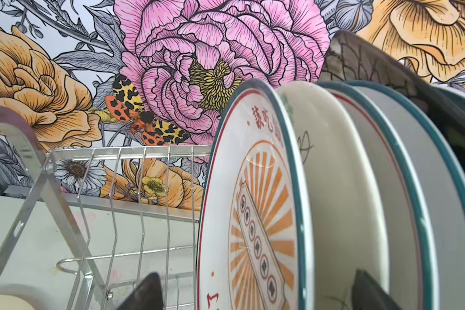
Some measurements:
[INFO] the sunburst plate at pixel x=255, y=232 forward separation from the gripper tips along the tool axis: 4.5 cm
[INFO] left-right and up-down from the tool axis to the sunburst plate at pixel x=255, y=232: right: 0.1 cm and down: 2.2 cm
